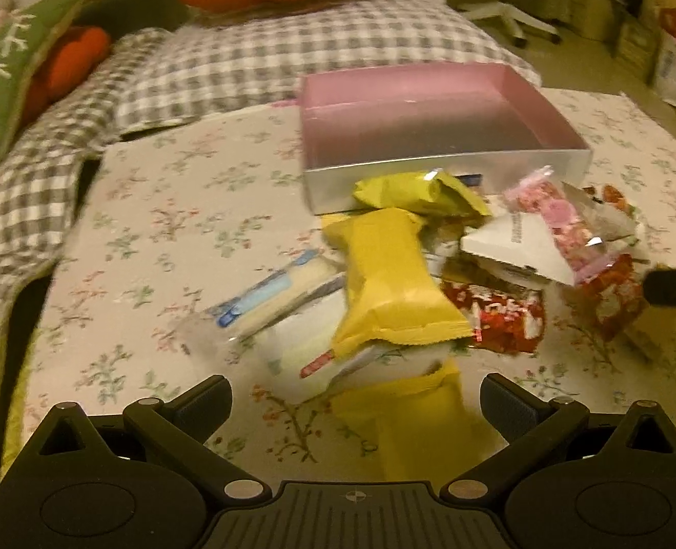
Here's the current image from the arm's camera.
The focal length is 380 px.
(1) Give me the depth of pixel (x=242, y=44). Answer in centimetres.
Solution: Roughly 43.7cm from the viewpoint.
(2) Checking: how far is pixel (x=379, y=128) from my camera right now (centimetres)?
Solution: Looks like 38.8cm.
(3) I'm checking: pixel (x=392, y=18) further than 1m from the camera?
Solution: no
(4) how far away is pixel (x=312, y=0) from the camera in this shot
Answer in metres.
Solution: Estimated at 0.500m.
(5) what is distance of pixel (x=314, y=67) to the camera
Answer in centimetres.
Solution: It's about 44.1cm away.
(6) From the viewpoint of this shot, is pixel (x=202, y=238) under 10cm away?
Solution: no
